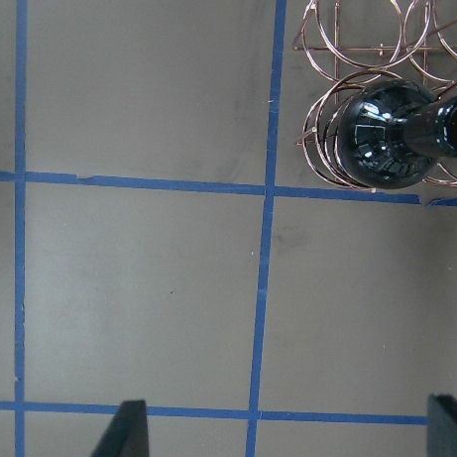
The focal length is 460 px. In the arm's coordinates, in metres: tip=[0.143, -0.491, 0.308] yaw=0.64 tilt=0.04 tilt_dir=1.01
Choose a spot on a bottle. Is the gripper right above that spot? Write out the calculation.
Bottle: pixel (394, 133)
Spot straight below the gripper: (253, 270)
Offset right in the picture ≈ 0.079 m
Offset up in the picture ≈ 0.111 m
Picture right, in the arm's axes = (cos(yaw), sin(yaw)) = (cos(0.64), sin(0.64)) = (0.802, 0.597)
Picture up, in the arm's axes = (-sin(yaw), cos(yaw)) = (-0.597, 0.802)
Move = offset right × picture right + offset up × picture up = 0.079 × (0.802, 0.597) + 0.111 × (-0.597, 0.802) = (-0.003, 0.136) m
New position = tip + move = (0.143, -0.491) + (-0.003, 0.136) = (0.140, -0.355) m
Length of the move = √((-0.003)² + 0.136²) = 0.136 m
Lined up (within 0.02 m)? 0.136 ≥ 0.02, so no
